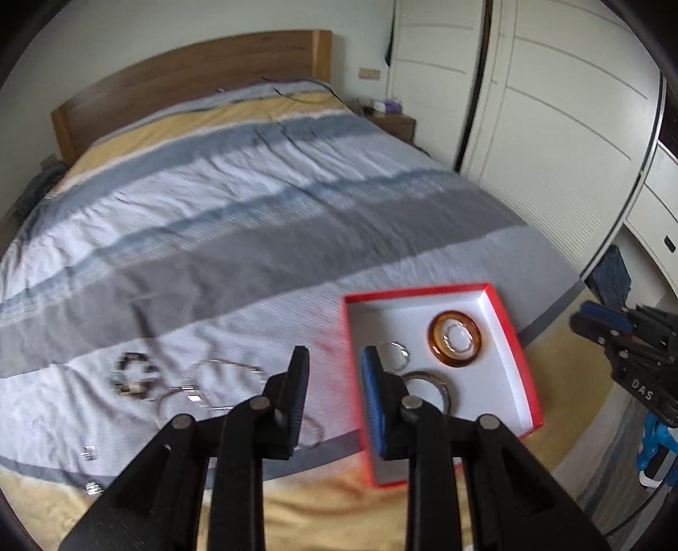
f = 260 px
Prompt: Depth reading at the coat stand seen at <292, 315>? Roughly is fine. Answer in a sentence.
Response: This photo doesn't show any coat stand.

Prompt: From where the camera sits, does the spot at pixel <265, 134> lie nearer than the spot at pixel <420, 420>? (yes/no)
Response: no

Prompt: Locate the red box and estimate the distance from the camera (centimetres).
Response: <511, 337>, 26 cm

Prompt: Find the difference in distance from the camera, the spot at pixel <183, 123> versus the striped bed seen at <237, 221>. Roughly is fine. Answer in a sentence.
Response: The spot at pixel <183, 123> sits 43 cm further back.

